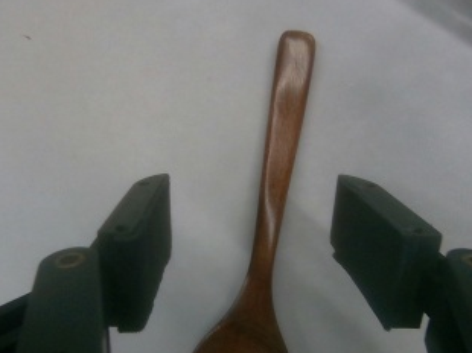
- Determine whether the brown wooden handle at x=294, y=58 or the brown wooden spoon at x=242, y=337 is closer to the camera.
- the brown wooden spoon
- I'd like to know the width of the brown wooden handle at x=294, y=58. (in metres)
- 0.012 m
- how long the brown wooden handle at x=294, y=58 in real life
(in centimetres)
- 10.2 cm
